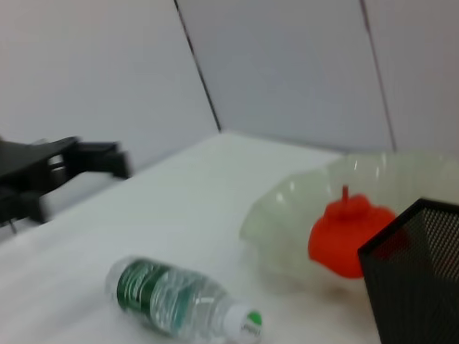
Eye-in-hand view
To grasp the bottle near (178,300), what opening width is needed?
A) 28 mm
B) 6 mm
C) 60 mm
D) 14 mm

C

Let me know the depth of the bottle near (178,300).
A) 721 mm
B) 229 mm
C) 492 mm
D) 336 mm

C

